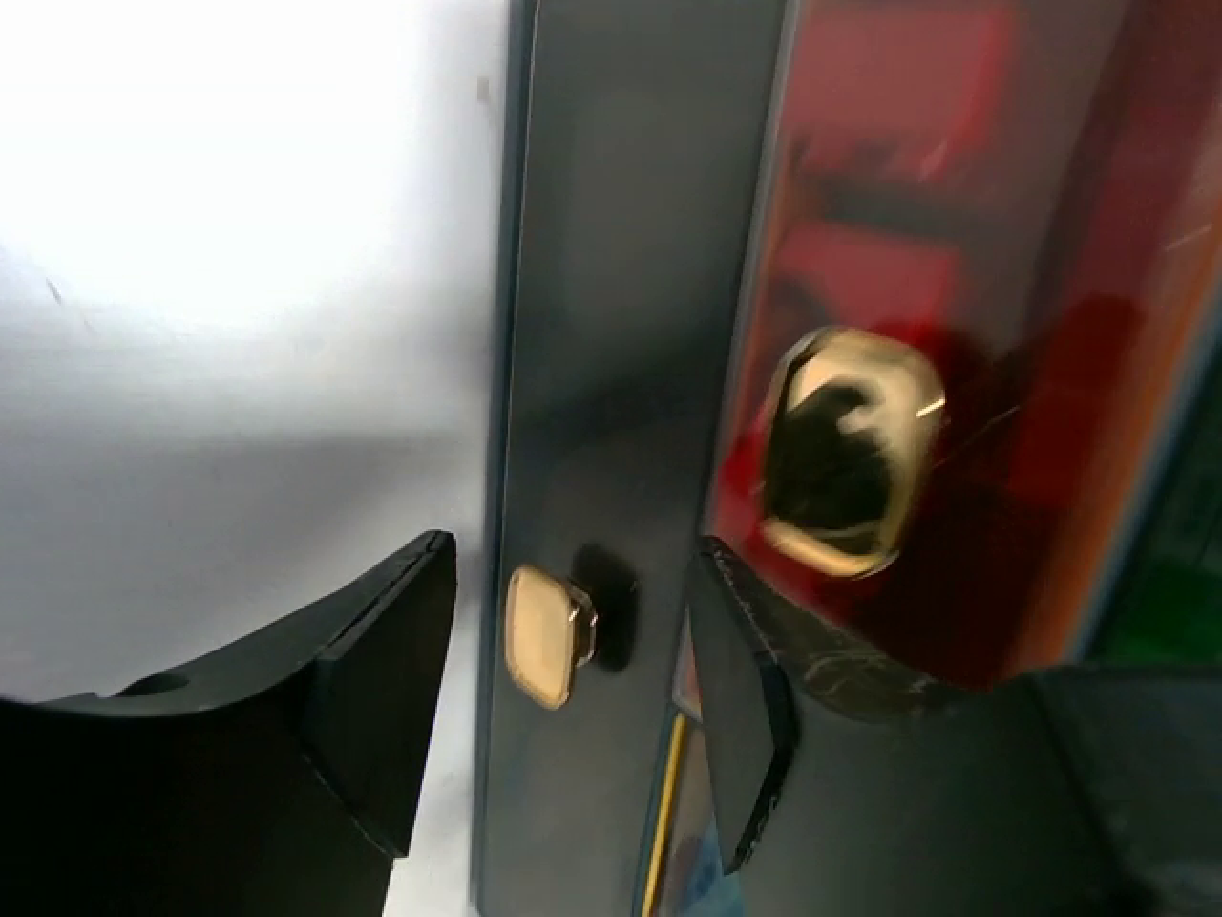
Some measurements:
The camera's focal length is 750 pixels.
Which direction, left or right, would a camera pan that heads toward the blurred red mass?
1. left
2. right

2

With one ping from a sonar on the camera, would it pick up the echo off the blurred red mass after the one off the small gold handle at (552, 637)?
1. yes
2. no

2

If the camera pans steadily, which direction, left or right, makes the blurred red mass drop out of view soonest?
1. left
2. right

1

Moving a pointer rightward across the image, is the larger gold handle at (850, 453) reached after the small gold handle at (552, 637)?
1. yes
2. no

1

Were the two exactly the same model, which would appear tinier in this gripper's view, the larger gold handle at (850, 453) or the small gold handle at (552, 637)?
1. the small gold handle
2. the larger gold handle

1

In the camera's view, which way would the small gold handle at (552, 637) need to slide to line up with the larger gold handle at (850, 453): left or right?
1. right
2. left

1

